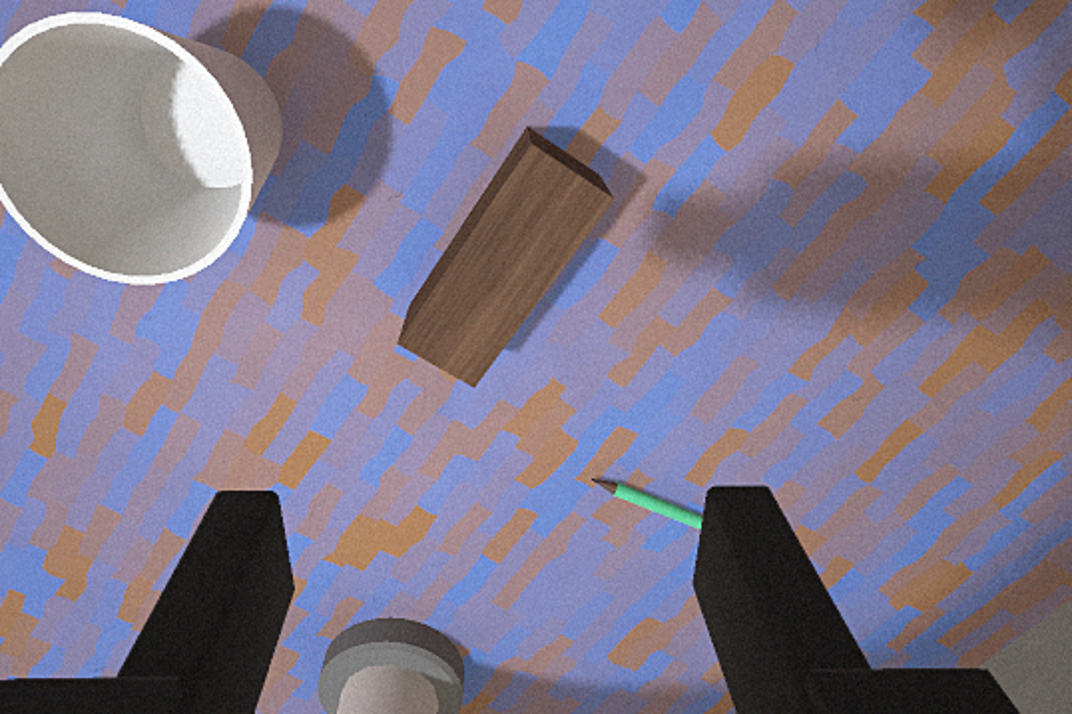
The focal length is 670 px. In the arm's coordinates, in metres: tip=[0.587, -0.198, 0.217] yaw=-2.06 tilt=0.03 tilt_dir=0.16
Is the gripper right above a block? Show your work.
Block: at (505, 258)
Where the gripper would land: (497, 231)
Offset right in the image ≈ 0.003 m
Offset up in the image ≈ -0.011 m
Image right, in the arm's axes = (cos(yaw), sin(yaw)) = (cos(-2.06), sin(-2.06)) = (-0.470, -0.883)
Image up, in the arm's axes = (-sin(yaw), cos(yaw)) = (0.883, -0.470)
Move = offset right · image right + offset up · image up = 0.003 · (-0.470, -0.883) + (-0.011) · (0.883, -0.470) = (-0.011, 0.003) m
New position = tip + move = (0.587, -0.198) + (-0.011, 0.003) = (0.576, -0.195) m
Length of the move = √((-0.011)² + 0.003²) = 0.011 m
Lined up (within 0.02 m)? 0.011 < 0.02, so yes
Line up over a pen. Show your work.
Pen: at (652, 503)
Where the gripper would land: (497, 231)
Offset right in the image ≈ 0.084 m
Offset up in the image ≈ -0.167 m
Image right, in the arm's axes = (cos(yaw), sin(yaw)) = (cos(-2.06), sin(-2.06)) = (-0.470, -0.883)
Image up, in the arm's axes = (-sin(yaw), cos(yaw)) = (0.883, -0.470)
Move = offset right · image right + offset up · image up = 0.084 · (-0.470, -0.883) + (-0.167) · (0.883, -0.470) = (-0.187, 0.004) m
New position = tip + move = (0.587, -0.198) + (-0.187, 0.004) = (0.400, -0.194) m
Length of the move = √((-0.187)² + 0.004²) = 0.187 m
Lined up already (within 0.02 m)? 0.187 ≥ 0.02, so no
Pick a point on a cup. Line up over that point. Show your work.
Cup: at (124, 144)
Where the gripper would land: (497, 231)
Offset right in the image ≈ -0.158 m
Offset up in the image ≈ 0.031 m
Image right, in the arm's axes = (cos(yaw), sin(yaw)) = (cos(-2.06), sin(-2.06)) = (-0.470, -0.883)
Image up, in the arm's axes = (-sin(yaw), cos(yaw)) = (0.883, -0.470)
Move = offset right · image right + offset up · image up = -0.158 · (-0.470, -0.883) + 0.031 · (0.883, -0.470) = (0.102, 0.125) m
New position = tip + move = (0.587, -0.198) + (0.102, 0.125) = (0.689, -0.073) m
Length of the move = √(0.102² + 0.125²) = 0.161 m
Lined up already (within 0.02 m)? 0.161 ≥ 0.02, so no
